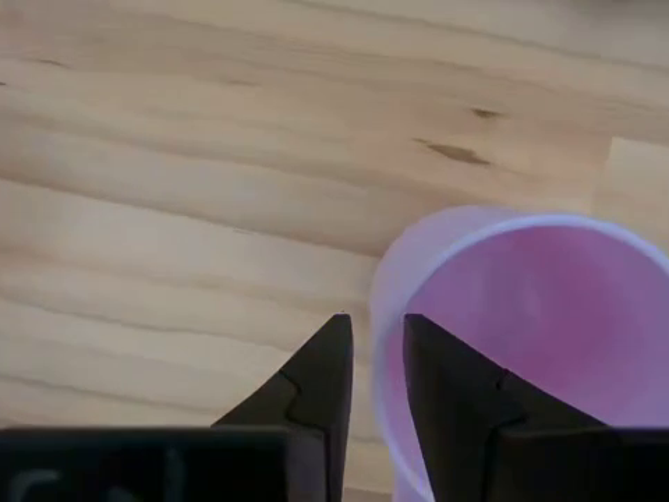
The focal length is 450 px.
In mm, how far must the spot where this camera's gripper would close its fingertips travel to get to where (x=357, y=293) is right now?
99

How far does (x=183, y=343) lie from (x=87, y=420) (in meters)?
0.064

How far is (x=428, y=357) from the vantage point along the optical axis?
87 mm

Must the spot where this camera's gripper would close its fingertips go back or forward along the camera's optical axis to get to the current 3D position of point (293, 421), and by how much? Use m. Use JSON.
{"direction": "back", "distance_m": 0.050}

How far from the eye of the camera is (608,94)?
0.633 ft

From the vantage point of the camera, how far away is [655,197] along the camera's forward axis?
197mm

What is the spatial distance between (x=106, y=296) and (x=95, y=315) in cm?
1.1

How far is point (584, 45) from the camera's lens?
0.627 feet

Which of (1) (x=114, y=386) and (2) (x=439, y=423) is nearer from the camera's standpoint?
(2) (x=439, y=423)

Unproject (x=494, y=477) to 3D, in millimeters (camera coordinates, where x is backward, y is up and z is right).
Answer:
(-62, -32, 22)

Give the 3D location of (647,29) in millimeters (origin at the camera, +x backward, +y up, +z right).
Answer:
(-190, 94, 133)

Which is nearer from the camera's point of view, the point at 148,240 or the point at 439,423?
the point at 439,423

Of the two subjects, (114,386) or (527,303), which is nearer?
(527,303)

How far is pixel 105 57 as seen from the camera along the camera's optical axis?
0.657ft

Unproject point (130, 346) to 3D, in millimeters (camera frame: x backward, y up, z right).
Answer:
(-215, -46, -97)

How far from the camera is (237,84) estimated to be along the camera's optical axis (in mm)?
199

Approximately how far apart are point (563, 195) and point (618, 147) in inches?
1.22

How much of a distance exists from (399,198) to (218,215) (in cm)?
8.2

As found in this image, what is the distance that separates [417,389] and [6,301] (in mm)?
211

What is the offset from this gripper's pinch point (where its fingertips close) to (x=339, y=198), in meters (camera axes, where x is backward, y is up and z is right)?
(-0.094, 0.043, -0.010)

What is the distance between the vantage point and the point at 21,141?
206 millimetres

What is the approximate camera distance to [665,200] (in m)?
0.197

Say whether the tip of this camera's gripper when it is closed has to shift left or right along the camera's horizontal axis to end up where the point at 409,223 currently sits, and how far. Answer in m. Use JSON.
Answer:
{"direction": "right", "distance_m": 0.021}

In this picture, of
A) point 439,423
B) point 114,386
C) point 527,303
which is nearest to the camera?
point 439,423

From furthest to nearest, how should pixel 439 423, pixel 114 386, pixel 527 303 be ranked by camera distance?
pixel 114 386
pixel 527 303
pixel 439 423

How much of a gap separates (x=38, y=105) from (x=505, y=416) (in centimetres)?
23.0

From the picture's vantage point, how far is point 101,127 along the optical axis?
0.669ft
